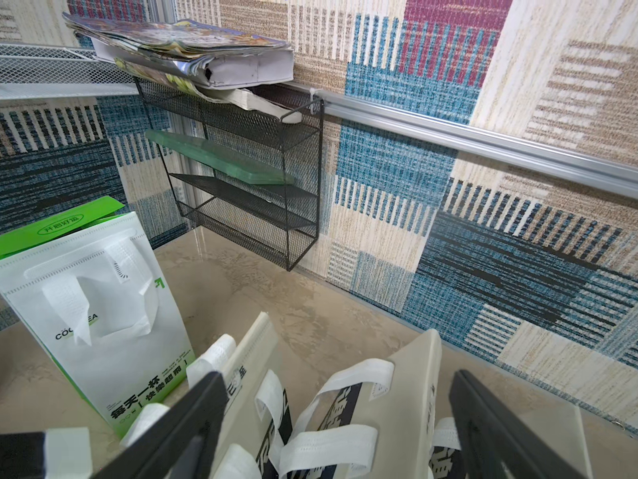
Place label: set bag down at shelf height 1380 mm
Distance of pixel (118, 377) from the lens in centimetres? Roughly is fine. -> roughly 36 centimetres
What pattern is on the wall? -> It has a patchwork of blue, beige, cream and purple blocks with broken stripes.
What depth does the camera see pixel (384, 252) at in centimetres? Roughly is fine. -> roughly 58 centimetres
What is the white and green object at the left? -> Bag
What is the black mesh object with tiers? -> Rack
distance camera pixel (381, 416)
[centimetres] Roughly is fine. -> roughly 21 centimetres
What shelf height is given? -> 1380 mm
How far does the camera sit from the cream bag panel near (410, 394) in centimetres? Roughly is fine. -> roughly 20 centimetres
